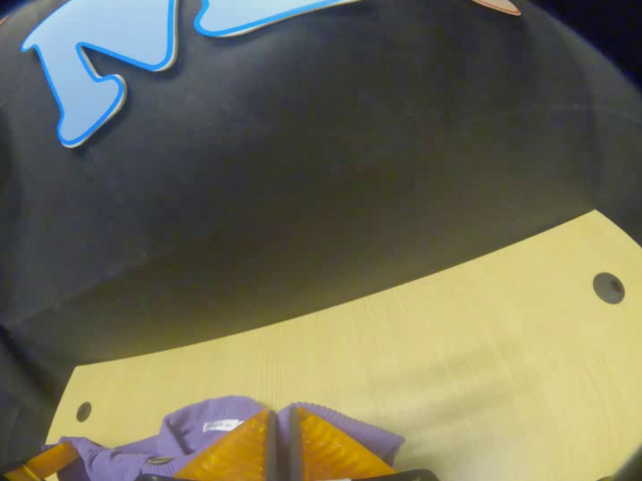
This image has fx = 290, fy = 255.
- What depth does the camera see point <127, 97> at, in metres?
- 0.191 m.
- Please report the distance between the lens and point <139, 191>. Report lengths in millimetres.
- 247 mm.
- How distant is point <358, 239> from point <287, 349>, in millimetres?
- 172 mm.
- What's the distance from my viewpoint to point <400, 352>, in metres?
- 0.273 m.
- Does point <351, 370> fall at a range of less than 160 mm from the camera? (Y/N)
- N.
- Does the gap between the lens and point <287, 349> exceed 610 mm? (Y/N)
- N.
